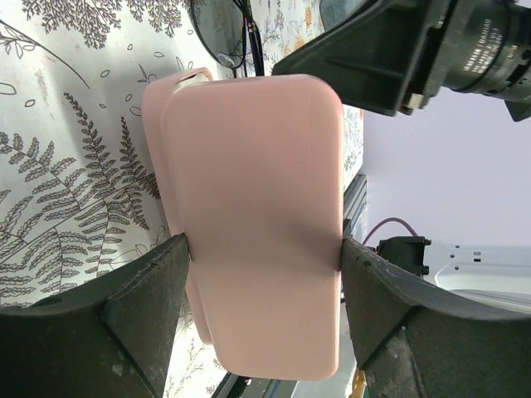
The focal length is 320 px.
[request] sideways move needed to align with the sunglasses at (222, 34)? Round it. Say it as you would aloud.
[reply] Left by three centimetres.
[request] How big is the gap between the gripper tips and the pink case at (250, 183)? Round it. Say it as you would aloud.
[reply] Three centimetres.
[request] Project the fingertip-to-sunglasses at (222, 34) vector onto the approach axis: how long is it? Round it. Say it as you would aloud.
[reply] Fifteen centimetres.
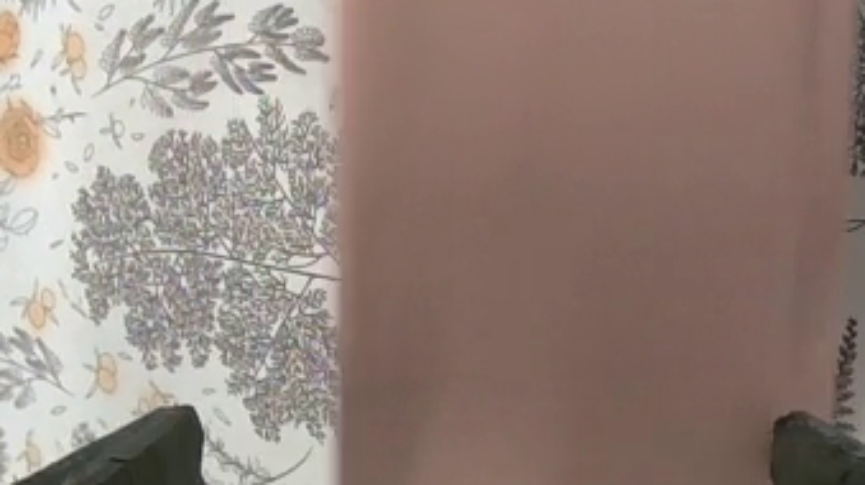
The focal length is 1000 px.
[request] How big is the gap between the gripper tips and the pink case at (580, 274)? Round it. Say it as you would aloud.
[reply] Three centimetres.
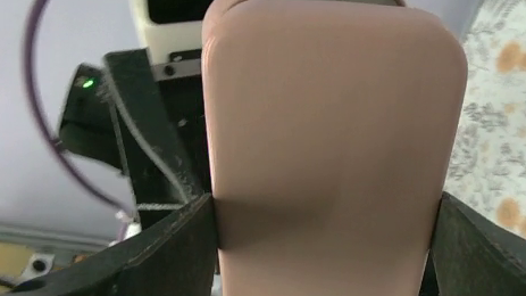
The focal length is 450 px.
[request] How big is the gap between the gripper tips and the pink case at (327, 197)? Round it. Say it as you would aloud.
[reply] Two centimetres.
